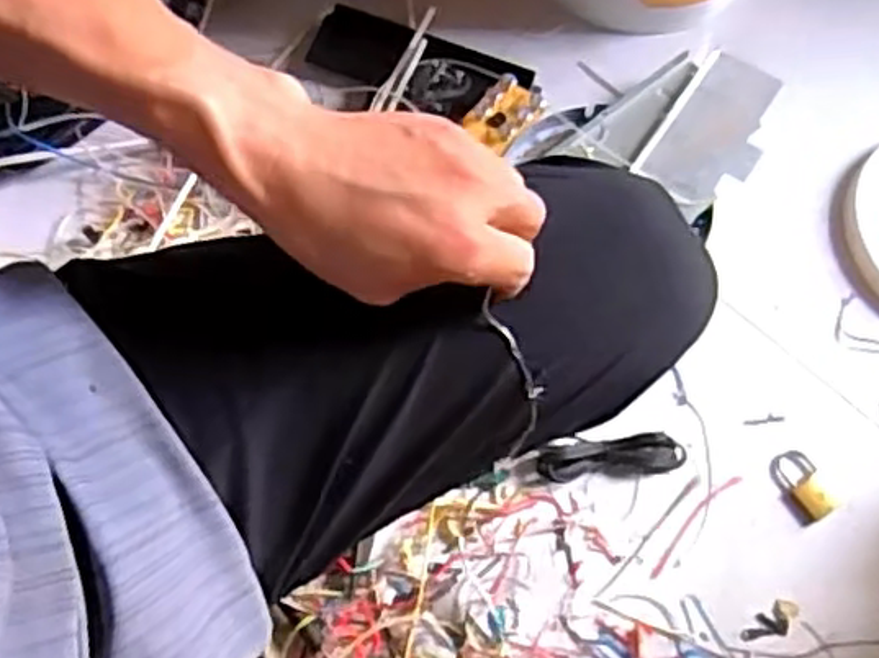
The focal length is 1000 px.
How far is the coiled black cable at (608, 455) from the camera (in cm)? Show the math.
Endpoints: (531, 467), (686, 452)
True span ≈ 13.0 cm
Apparent span = sqrt((686 - 531)^2 + (467 - 452)^2) = 156 px
Distance = focal length * true span / apparent span = 1000 * 13.0 / 156 = 83.3 cm
